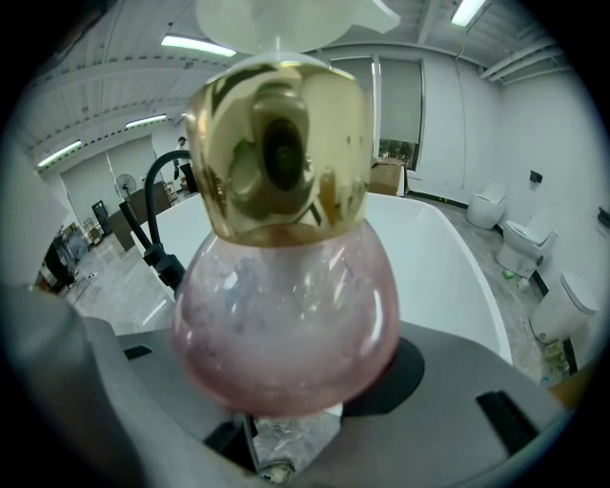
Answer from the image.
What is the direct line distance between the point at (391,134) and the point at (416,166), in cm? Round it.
around 72 centimetres
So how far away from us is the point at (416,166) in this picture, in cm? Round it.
around 200 centimetres
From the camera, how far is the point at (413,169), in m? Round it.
around 2.15 metres
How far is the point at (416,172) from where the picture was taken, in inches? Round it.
around 81 inches
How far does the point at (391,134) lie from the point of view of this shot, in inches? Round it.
around 78 inches
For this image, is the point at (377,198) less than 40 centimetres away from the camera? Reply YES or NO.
NO
